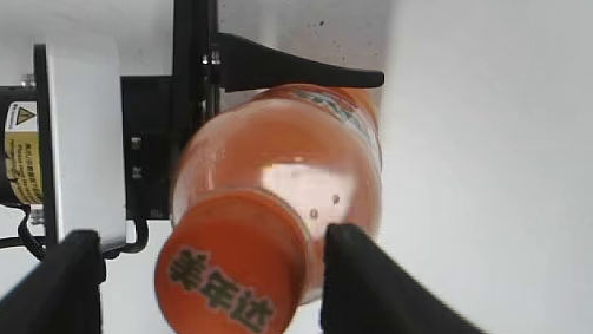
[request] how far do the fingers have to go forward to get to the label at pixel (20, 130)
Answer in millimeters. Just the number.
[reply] 112
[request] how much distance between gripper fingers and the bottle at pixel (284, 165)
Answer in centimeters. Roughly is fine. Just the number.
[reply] 3
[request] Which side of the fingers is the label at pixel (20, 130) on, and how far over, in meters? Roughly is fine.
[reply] 0.07 to the left
